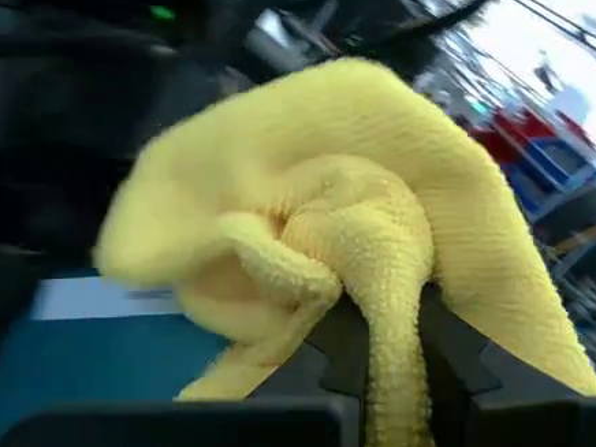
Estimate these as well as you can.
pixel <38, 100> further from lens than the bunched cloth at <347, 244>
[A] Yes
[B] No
[A] Yes
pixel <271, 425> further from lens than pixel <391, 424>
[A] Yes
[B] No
[B] No
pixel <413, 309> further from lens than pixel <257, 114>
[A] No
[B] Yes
[A] No
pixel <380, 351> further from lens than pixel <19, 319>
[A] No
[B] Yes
[A] No
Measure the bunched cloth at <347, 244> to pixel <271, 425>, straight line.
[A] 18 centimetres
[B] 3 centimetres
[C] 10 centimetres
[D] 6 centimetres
[D] 6 centimetres
